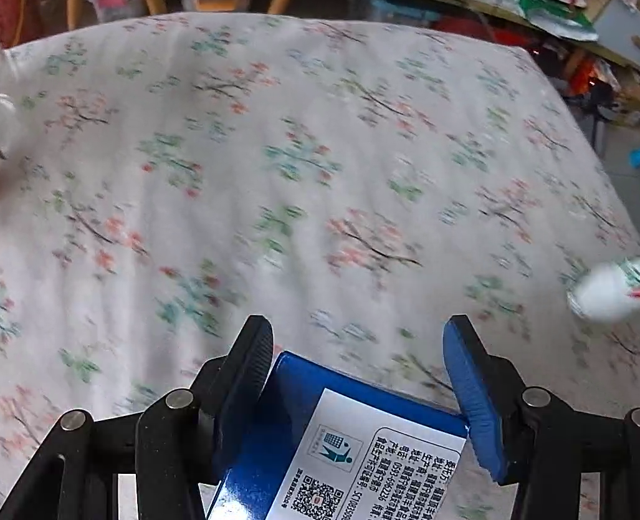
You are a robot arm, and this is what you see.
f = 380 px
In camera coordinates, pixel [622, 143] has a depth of 90.3 centimetres.
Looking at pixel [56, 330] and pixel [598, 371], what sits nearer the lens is pixel [56, 330].
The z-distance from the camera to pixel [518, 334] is 20.9 centimetres.
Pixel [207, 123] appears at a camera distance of 22.5 centimetres.
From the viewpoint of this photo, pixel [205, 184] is 20.8 centimetres away.
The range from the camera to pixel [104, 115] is 21.1 centimetres.
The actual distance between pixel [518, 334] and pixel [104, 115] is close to 30.0 centimetres.
